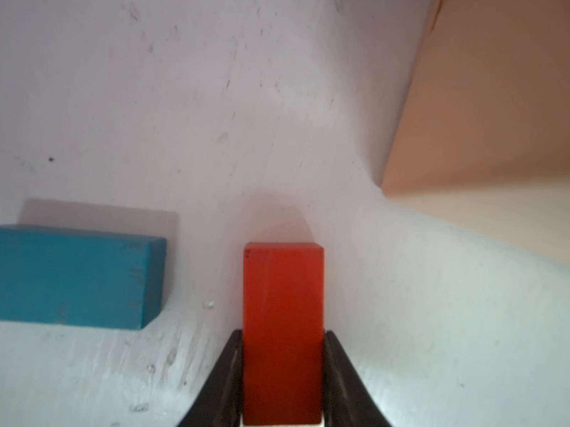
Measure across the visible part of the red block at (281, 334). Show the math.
Actual span ≈ 2.8 cm
Endpoints: (243, 334), (323, 334)
Apparent span = 323 − 243 = 80 px
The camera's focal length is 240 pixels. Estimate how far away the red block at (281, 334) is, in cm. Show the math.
Distance from the camera = focal length × actual span / apparent span = 240 × 2.8 / 80 = 8.4 cm
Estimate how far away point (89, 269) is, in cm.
8.1
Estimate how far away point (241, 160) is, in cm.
9.7
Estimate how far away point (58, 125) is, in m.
0.093
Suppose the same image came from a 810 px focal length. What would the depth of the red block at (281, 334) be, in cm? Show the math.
Distance from the camera = focal length × actual span / apparent span = 810 × 2.8 / 80 = 28.4 cm
